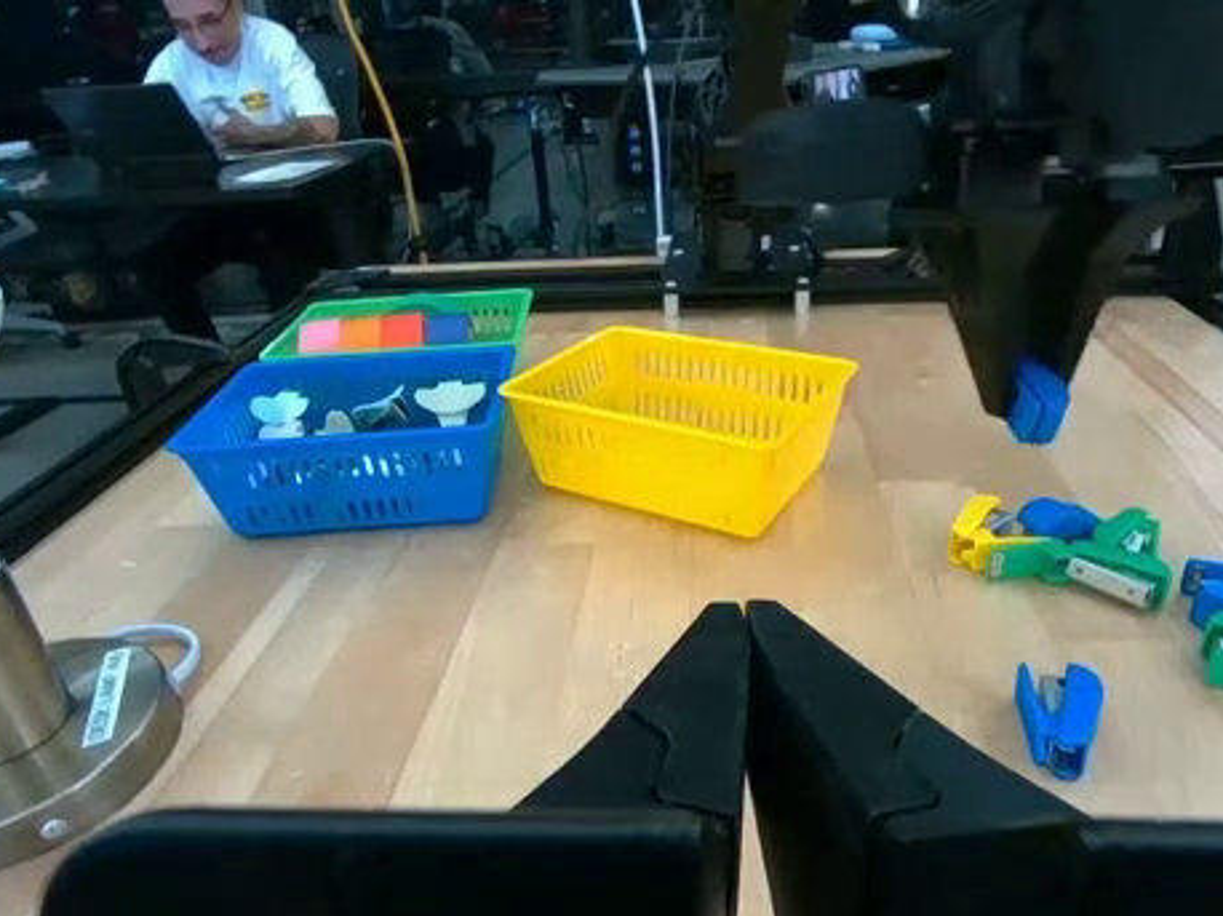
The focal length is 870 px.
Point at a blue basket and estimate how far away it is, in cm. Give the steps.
Location: (401, 476)
Edges: (180, 454), (500, 432)
Apparent span = sqrt((500 - 180)^2 + (454 - 432)^2) = 321 px
Physical span ≈ 14.6 cm
Distance from the camera = focal length * physical span / apparent span = 870 * 14.6 / 321 = 39.6 cm
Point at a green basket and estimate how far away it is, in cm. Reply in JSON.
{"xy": [498, 308], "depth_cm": 58.7}
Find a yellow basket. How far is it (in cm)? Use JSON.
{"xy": [628, 388], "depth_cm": 53.0}
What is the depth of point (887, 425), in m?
0.501
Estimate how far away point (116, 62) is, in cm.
272.8
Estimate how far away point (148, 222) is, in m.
2.184
